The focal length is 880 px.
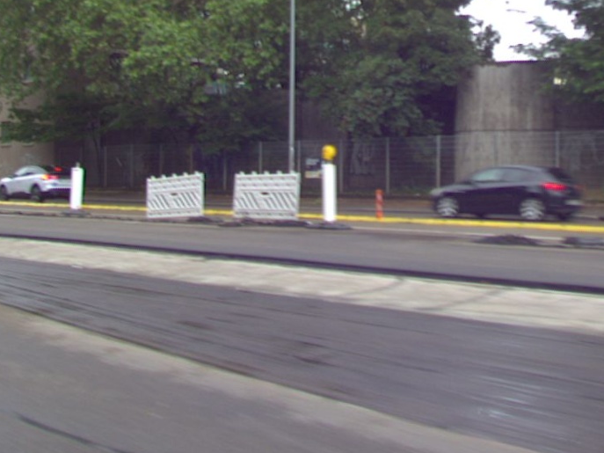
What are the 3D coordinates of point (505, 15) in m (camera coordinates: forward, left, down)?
(27.73, -6.65, -6.68)

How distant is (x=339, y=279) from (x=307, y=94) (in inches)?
1022

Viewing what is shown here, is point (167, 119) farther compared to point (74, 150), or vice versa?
point (74, 150)

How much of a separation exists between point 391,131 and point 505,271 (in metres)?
24.5

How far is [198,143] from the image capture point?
4002 centimetres

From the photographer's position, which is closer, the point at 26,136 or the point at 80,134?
the point at 26,136

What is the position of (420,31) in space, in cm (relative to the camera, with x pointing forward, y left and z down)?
(3216, -445, -708)

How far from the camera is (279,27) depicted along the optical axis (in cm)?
4027

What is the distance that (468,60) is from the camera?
106 ft

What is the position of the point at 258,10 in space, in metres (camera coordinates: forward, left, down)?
(34.75, 1.70, -8.39)

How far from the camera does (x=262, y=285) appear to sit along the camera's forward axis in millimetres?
10883

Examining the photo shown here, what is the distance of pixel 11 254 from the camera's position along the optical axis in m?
15.8

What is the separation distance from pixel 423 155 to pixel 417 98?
216 cm

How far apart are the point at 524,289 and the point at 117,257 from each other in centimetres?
741

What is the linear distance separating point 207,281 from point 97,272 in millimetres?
2168

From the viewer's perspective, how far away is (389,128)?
32.8 meters

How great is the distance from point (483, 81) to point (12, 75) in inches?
1033

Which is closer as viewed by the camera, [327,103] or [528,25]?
[528,25]

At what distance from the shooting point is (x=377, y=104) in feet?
105

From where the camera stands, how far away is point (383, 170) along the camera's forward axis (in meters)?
39.2

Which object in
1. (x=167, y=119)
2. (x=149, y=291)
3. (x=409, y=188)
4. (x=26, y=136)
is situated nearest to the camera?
(x=149, y=291)

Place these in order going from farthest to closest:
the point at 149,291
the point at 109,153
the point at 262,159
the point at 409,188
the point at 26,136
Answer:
the point at 109,153 → the point at 26,136 → the point at 262,159 → the point at 409,188 → the point at 149,291

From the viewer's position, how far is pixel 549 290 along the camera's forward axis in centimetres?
944
